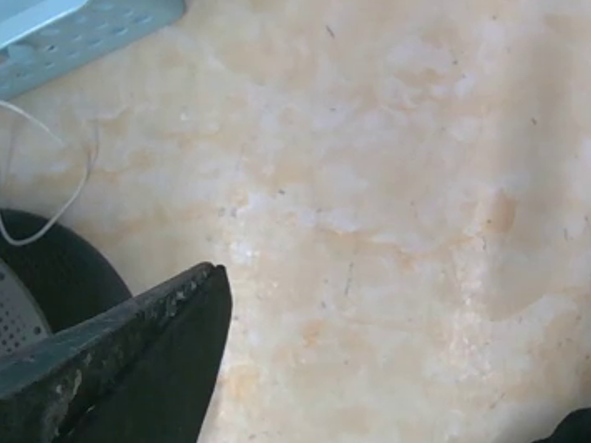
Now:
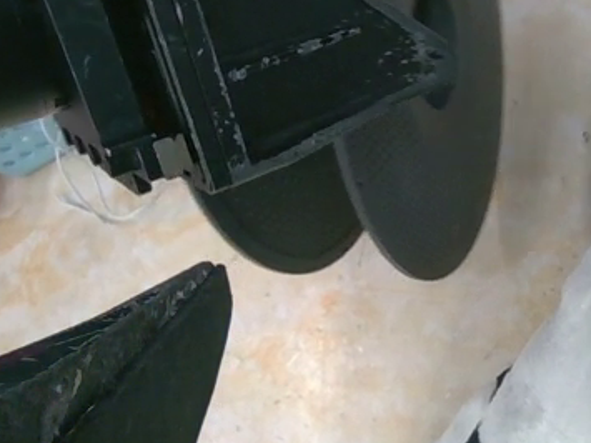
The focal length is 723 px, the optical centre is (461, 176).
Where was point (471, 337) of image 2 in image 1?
[476, 383]
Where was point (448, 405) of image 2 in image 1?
out of view
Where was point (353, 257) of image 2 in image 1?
[339, 283]
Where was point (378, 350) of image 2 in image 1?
[369, 390]
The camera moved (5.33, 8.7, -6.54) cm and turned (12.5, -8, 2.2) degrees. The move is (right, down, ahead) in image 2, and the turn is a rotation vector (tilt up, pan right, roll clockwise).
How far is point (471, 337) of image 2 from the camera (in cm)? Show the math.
In image 1: (476, 383)
Lens distortion: small
Without the rotation = (476, 383) rotated by (-12.5, 8, -2.2) degrees = (597, 570)
Shift in y = 570 - 337 = 233 px
Pixels from centre = 570 - 176 = 394 px
Depth = (focal length * move down - pixels from centre * move ahead) / shift = (723 * 8.7 - 394 * (-6.54)) / 233 = (6290.1 - (-2576.76)) / 233 = 8866.86 / 233 = 38.1 cm
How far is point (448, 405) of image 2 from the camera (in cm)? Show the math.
In image 1: out of view, so can't triangulate
Estimated depth: about 37.4 cm
